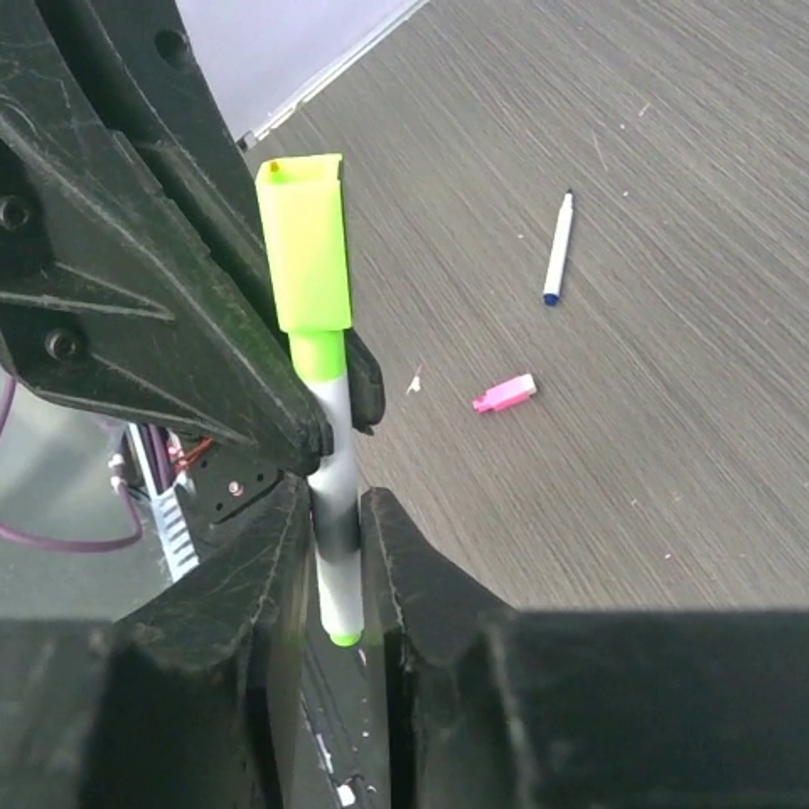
Which is the more distant of the white pen at (567, 209) and the neon green cap at (299, 181)?

the white pen

